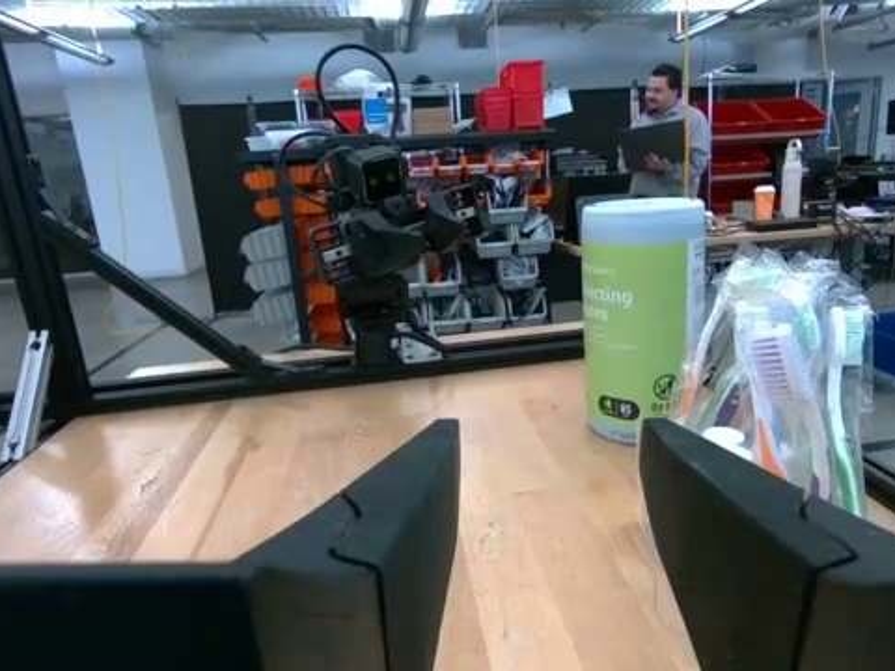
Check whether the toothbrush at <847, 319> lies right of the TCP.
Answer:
Yes.
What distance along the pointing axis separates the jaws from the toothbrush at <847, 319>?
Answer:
8 in in the pointing direction.
